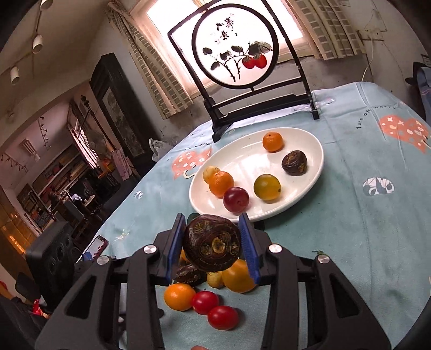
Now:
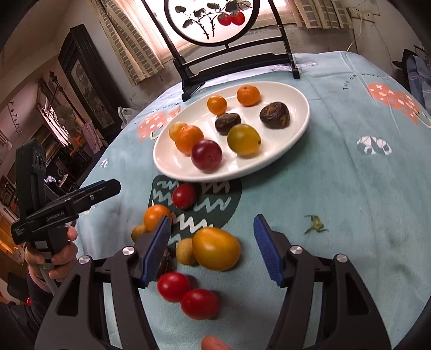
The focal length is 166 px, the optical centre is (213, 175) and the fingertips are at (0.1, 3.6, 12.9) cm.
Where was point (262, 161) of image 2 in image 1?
[282, 206]
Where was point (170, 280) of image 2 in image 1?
[202, 297]
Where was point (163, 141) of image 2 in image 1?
[197, 182]
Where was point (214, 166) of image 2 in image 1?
[242, 209]
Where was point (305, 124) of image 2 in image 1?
[320, 170]
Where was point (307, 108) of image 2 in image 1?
[321, 155]
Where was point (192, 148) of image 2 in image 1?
[224, 193]
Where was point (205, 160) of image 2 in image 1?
[235, 204]
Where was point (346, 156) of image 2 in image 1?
[353, 197]
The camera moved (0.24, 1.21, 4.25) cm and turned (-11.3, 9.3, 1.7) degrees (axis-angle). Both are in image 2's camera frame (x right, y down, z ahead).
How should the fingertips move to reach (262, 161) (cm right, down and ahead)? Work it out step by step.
Match in image 1: (282, 206)
Lens distortion: too large to triangulate
Depth by eye ≈ 15.2 cm
Right of the camera = (x - centre x) · depth / focal length = (262 - 213) · 15.2 / 166 = 4.5 cm
Down from the camera = (y - centre y) · depth / focal length = (161 - 175) · 15.2 / 166 = -1.3 cm
Offset = (right, down, depth) - fingertips = (4.5, -1.3, 15.2) - (0.1, 3.6, 12.9) = (4.4, -4.9, 2.3) cm
Between the fingers? no
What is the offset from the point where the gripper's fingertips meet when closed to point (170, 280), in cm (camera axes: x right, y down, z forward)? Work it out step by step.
Match in image 1: (202, 297)
Lens distortion: too large to triangulate
Depth by eye ≈ 11.8 cm
Right of the camera ≈ -3.6 cm
Down from the camera ≈ 8.9 cm
Offset = (right, down, depth) - fingertips = (-3.6, 8.9, 11.8) - (0.1, 3.6, 12.9) = (-3.7, 5.3, -1.1) cm
Between the fingers? no
